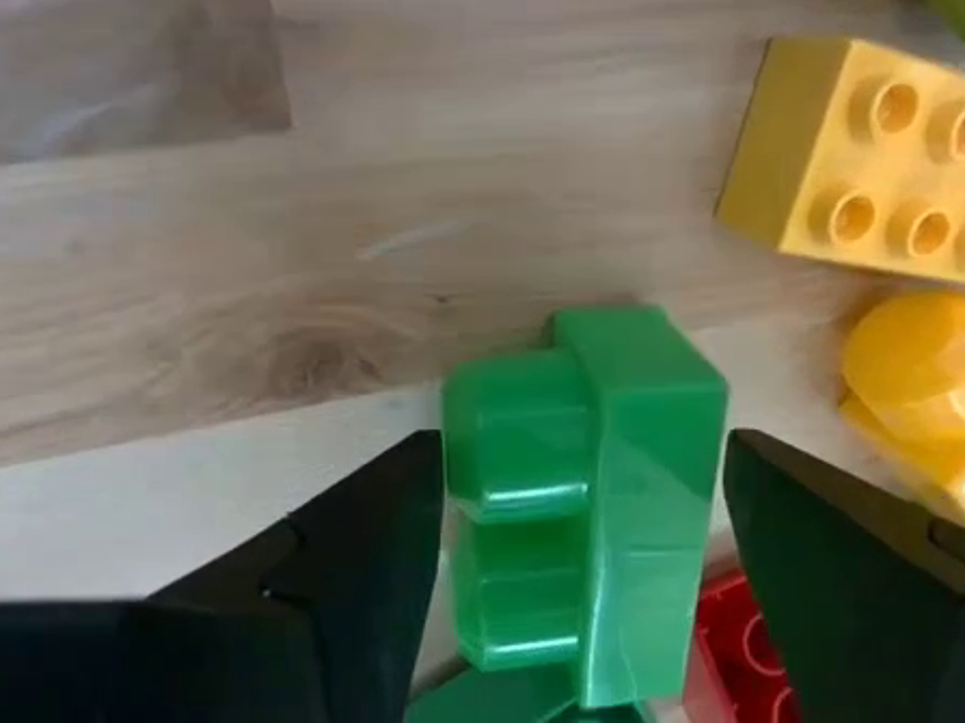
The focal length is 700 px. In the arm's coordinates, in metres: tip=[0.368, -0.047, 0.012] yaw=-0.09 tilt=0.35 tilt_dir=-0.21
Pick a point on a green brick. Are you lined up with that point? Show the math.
Green brick: at (579, 497)
Going straight down, the gripper lands at: (595, 462)
Gap right in the picture: about -0.006 m
Gap up in the picture: about 0.001 m
Picture right, in the arm's axes = (cos(yaw), sin(yaw)) = (cos(-0.09), sin(-0.09)) = (0.996, -0.090)
Picture up, in the arm's axes = (-sin(yaw), cos(yaw)) = (0.090, 0.996)
Move = gap right * picture right + gap up * picture up = -0.006 * (0.996, -0.090) + 0.001 * (0.090, 0.996) = (-0.006, 0.002) m
New position = tip + move = (0.368, -0.047) + (-0.006, 0.002) = (0.362, -0.045) m
Distance to move = sqrt((-0.006)^2 + 0.002^2) = 0.006 m
Lined up (within 0.02 m)? 0.006 < 0.02, so yes
